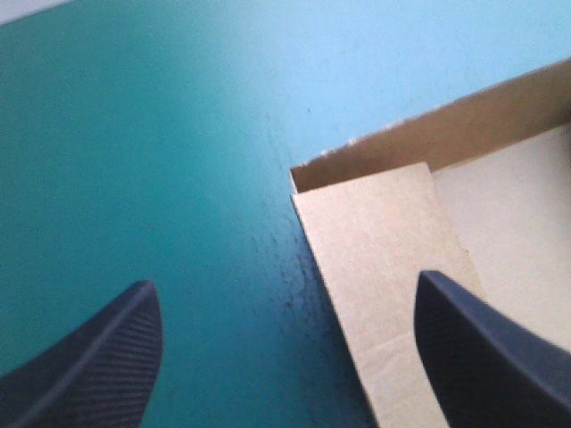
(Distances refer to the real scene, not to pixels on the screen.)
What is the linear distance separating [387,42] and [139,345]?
0.34 m

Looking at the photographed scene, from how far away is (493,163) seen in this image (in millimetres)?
341

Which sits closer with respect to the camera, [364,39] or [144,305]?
[144,305]

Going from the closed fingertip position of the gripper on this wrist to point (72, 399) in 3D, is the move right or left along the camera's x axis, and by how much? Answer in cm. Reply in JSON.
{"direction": "left", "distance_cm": 3.6}

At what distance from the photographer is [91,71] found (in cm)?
40.3

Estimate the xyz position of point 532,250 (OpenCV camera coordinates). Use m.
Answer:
(0.180, 0.042, 0.321)

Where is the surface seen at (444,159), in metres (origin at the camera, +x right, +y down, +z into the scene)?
(0.119, -0.024, 0.325)

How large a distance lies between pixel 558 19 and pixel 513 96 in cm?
14.4

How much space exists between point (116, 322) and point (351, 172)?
0.21m

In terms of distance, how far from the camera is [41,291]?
36.9 centimetres

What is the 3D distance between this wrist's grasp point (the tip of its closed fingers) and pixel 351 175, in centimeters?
18.2

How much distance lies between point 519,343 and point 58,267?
0.37 meters

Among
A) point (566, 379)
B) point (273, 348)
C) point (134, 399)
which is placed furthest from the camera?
point (273, 348)

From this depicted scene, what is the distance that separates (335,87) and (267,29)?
8.1 centimetres

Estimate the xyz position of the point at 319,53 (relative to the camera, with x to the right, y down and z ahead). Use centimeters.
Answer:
(3.2, -11.8, 37.8)

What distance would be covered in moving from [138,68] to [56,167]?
0.371 ft

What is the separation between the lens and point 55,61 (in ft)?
1.34

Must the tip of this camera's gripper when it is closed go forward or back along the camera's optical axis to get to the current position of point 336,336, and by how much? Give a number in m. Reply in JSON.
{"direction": "forward", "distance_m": 0.210}

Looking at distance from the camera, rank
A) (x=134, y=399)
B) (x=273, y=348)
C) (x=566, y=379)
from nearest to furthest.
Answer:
(x=566, y=379) < (x=134, y=399) < (x=273, y=348)

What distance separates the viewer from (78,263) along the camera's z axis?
37.0 cm

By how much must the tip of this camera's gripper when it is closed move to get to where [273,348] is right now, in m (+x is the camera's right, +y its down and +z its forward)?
(-0.008, 0.087, 0.215)

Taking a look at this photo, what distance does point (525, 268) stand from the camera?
1.048 feet

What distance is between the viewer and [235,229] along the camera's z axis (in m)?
0.36

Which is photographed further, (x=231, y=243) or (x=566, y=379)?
(x=231, y=243)

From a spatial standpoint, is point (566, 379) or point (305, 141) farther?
point (305, 141)

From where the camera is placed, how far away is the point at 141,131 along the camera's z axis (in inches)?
15.18

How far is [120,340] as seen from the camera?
9.3 cm
